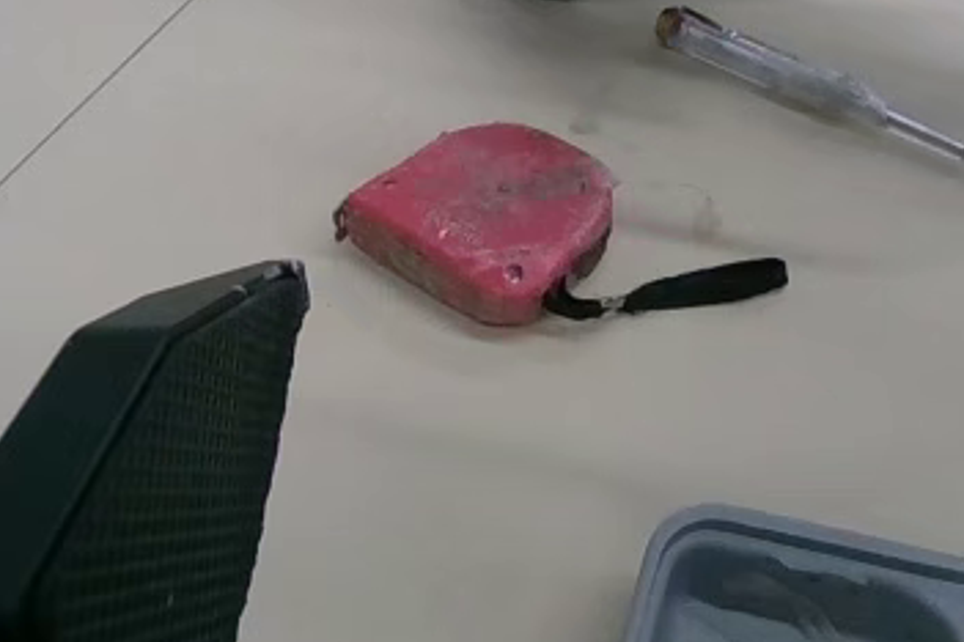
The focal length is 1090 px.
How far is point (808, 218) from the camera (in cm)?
31.2
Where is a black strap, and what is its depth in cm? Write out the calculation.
Position in the image: (740, 281)
Endpoints: (548, 308), (787, 275)
Size in pixels = √((787 − 548)² + (308 − 275)²) = 241 px
Real size ≈ 6.4 cm
Depth = focal length × real size ÷ size in pixels = 1090 × 6.4 ÷ 241 = 28.9 cm
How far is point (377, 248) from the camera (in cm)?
28.6
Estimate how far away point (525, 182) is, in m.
0.30
